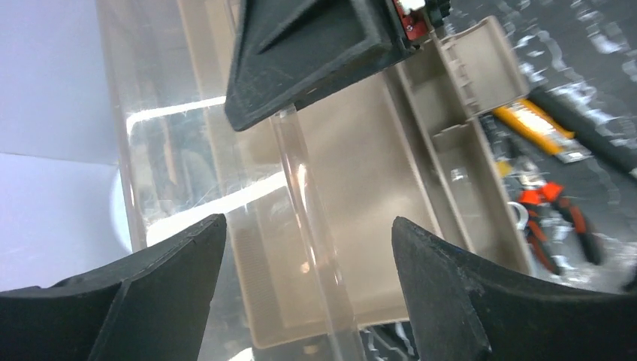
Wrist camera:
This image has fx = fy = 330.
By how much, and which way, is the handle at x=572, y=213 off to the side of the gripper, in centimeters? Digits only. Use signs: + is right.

29.1

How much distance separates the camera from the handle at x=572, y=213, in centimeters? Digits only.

35.7

